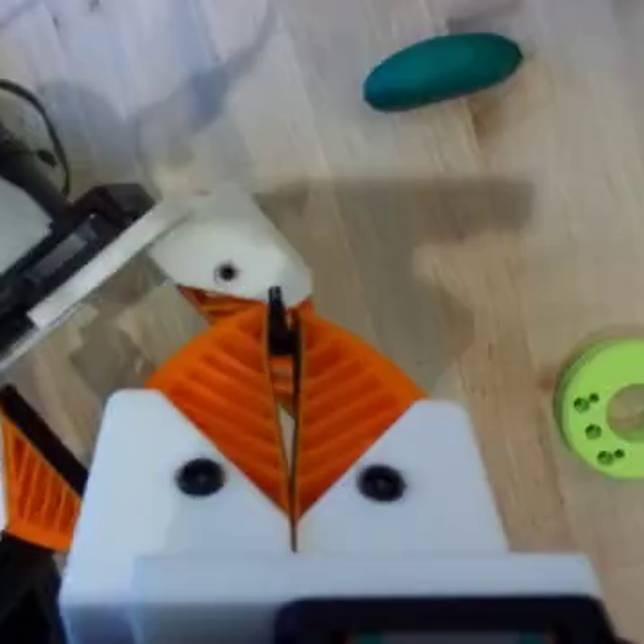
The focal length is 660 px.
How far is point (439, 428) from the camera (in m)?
0.155
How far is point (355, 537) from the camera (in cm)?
13.0
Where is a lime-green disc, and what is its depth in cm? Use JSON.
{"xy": [641, 453], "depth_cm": 40.6}
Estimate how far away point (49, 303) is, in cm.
23.5
